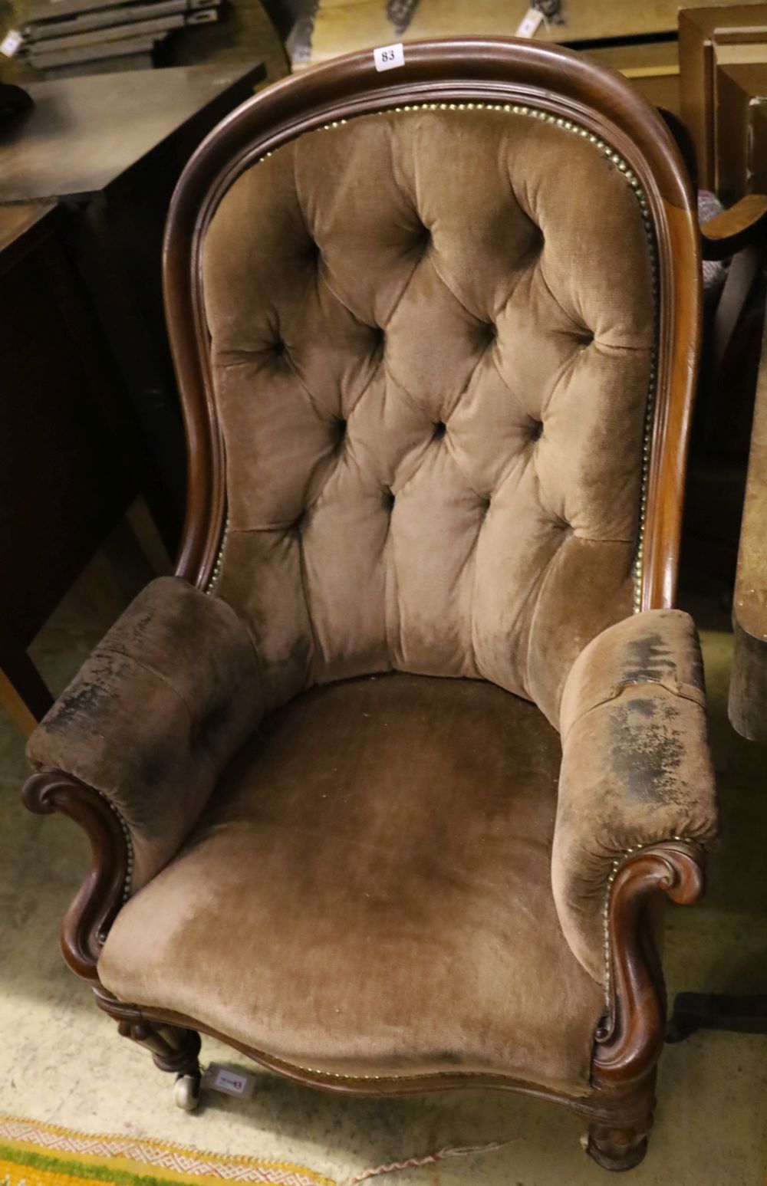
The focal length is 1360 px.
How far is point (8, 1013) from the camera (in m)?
1.753
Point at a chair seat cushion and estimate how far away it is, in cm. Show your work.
Location: (373, 891)
Opposite edges: (113, 926), (548, 873)
Span in the image = √((548 − 113)² + (926 − 873)²) = 438 px
Actual span ≈ 43.3 cm
Depth = focal length × actual span ÷ span in the image = 1360 × 43.3 ÷ 438 = 134.4 cm
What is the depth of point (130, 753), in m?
1.382
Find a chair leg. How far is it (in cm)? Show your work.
Location: (170, 1056)
Opposite edges: (143, 1021), (199, 1101)
Span in the image = √((199 − 143)² + (1101 − 1021)²) = 98 px
Actual span ≈ 10.9 cm
Depth = focal length × actual span ÷ span in the image = 1360 × 10.9 ÷ 98 = 151.3 cm
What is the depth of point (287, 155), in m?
1.446
